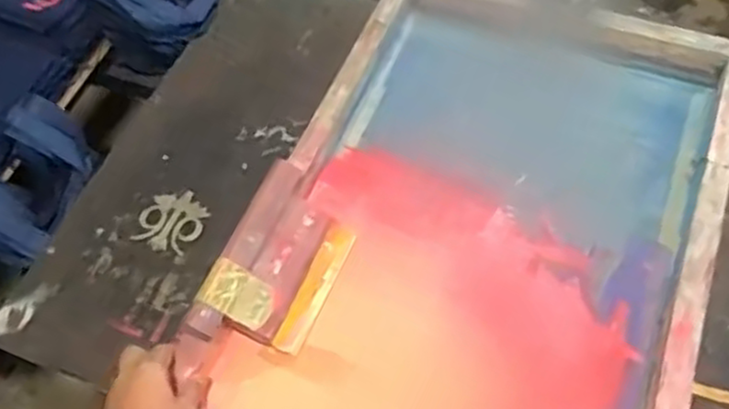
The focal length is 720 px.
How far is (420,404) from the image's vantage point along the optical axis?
2.295ft

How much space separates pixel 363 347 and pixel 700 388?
32.0 cm

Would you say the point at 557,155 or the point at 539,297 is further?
the point at 557,155

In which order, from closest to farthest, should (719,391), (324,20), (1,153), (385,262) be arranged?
(719,391) < (385,262) < (1,153) < (324,20)

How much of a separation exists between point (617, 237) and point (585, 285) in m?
0.070

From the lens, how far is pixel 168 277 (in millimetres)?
785

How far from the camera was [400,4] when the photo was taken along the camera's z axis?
960 millimetres

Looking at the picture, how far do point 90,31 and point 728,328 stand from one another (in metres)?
0.830

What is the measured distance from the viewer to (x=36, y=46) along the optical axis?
3.005 ft

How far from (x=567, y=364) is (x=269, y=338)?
0.289 meters

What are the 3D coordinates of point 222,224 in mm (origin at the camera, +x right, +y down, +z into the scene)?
(-163, 23, 818)

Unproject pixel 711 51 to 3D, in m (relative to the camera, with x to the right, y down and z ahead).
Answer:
(0.415, -0.184, 0.855)

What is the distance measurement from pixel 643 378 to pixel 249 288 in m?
0.379

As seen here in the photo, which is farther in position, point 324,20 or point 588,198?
point 324,20

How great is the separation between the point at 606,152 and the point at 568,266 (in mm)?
162

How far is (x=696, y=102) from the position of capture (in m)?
0.848

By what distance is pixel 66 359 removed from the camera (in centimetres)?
76.8

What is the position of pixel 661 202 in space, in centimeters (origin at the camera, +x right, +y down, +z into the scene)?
(32.5, -0.2, 78.2)

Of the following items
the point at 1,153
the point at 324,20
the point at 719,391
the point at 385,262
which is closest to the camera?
the point at 719,391

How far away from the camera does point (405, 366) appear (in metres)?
0.720

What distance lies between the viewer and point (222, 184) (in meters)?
0.845

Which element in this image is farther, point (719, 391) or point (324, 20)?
point (324, 20)

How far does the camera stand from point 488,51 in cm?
93.4
